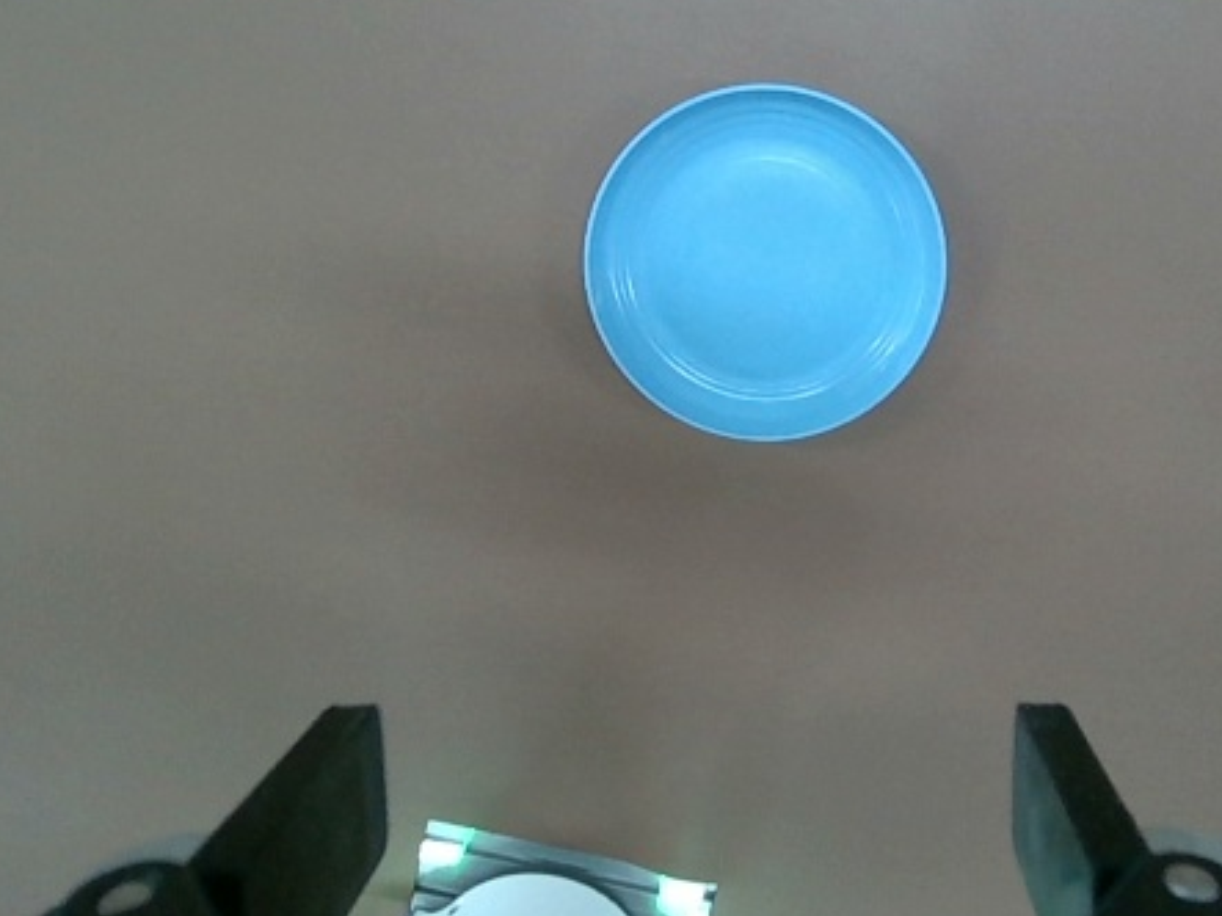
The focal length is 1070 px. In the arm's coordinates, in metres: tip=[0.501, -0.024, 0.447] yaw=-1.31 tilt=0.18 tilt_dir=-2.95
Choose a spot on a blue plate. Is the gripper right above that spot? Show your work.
Blue plate: at (765, 244)
Going straight down, the gripper lands at: (759, 225)
Error right in the picture ≈ 0.003 m
Error up in the picture ≈ -0.010 m
Picture right, in the arm's axes = (cos(yaw), sin(yaw)) = (cos(-1.31), sin(-1.31)) = (0.258, -0.966)
Picture up, in the arm's axes = (-sin(yaw), cos(yaw)) = (0.966, 0.258)
Move = error right * picture right + error up * picture up = 0.003 * (0.258, -0.966) + (-0.010) * (0.966, 0.258) = (-0.009, -0.005) m
New position = tip + move = (0.501, -0.024) + (-0.009, -0.005) = (0.492, -0.029) m
Length of the move = sqrt((-0.009)^2 + (-0.005)^2) = 0.010 m
Lined up (within 0.02 m)? 0.010 < 0.02, so yes
